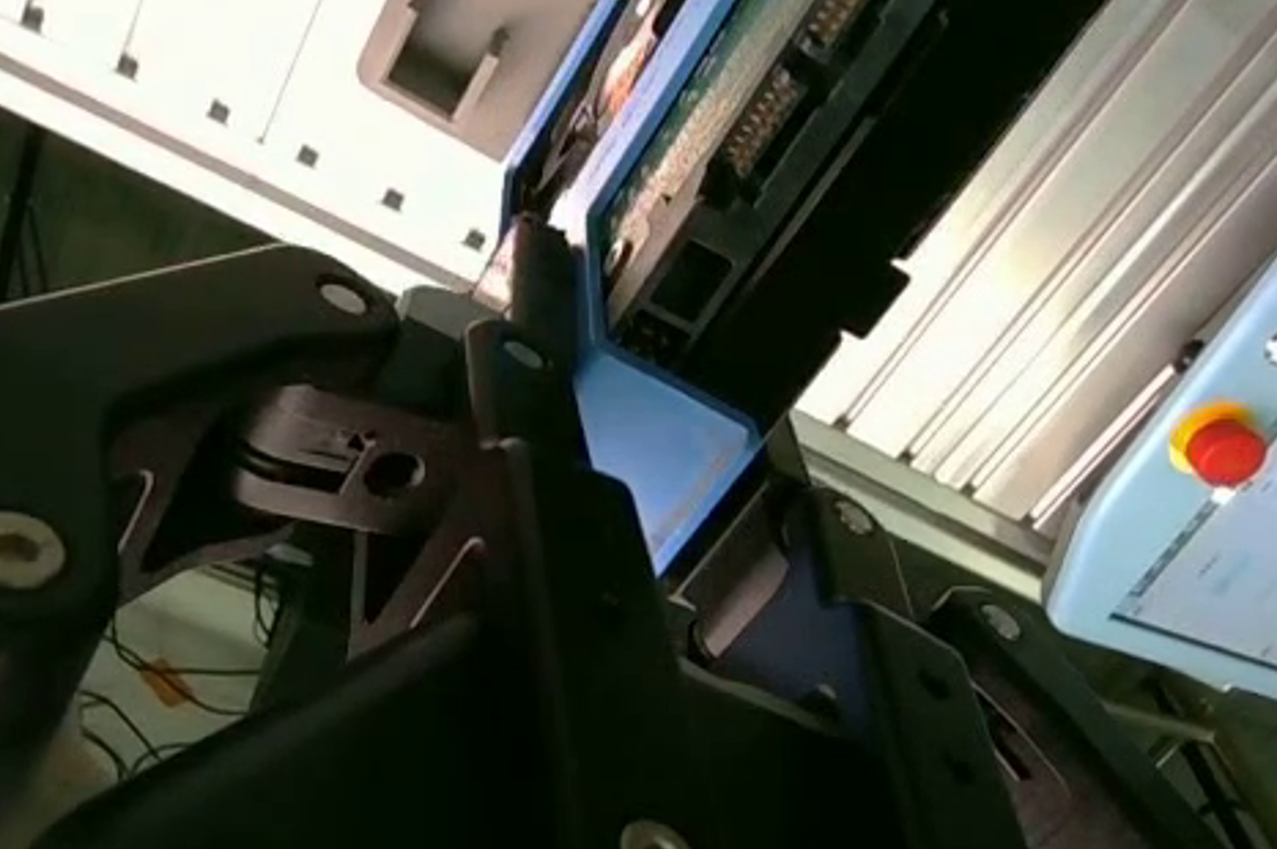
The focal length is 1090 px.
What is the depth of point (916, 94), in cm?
11.8
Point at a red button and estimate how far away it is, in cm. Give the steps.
Position in the image: (1223, 450)
Opposite edges: (1200, 427), (1250, 477)
Size in the image = √((1250 - 1200)² + (477 - 427)²) = 71 px
Actual size ≈ 3.0 cm
Depth = focal length × actual size / size in the image = 1090 × 3.0 / 71 = 46.1 cm
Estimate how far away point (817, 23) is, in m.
0.119
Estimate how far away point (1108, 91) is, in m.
0.442
